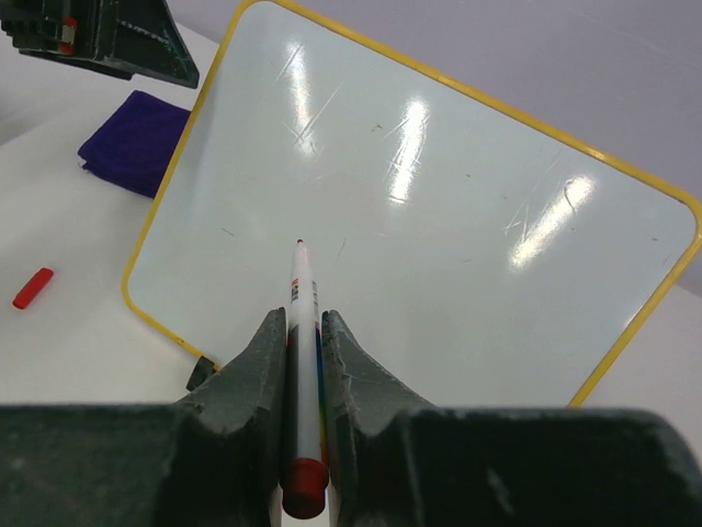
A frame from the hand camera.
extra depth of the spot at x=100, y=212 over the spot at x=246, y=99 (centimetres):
12.4
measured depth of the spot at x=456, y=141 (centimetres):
32.3
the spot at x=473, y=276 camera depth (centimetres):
33.2
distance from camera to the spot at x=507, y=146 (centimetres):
31.7
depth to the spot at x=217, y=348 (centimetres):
38.2
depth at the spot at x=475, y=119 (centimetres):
31.9
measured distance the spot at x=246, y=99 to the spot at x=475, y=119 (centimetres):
16.6
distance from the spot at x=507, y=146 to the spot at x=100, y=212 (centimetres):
39.6
